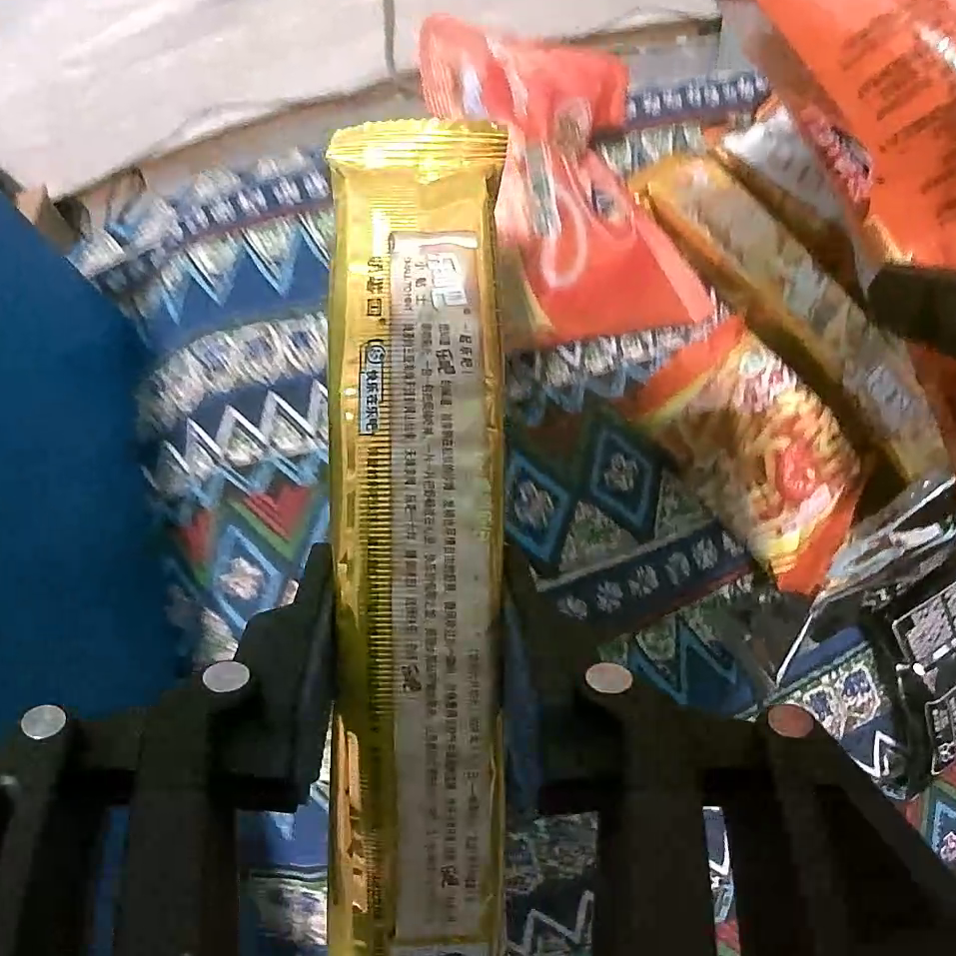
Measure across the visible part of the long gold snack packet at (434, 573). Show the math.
Physical size ≈ 2.9 cm
Edge pixels: (334, 573), (501, 573)
Size in the image = 501 - 334 = 167 px
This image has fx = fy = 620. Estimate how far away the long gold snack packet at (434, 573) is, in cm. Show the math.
Distance from the camera = focal length · physical size / size in the image = 620 · 2.9 / 167 = 10.8 cm
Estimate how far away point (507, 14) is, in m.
0.75
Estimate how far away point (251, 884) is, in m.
0.16
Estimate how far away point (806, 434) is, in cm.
18.6
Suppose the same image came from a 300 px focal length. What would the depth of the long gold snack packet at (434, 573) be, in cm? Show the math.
Distance from the camera = focal length · physical size / size in the image = 300 · 2.9 / 167 = 5.2 cm
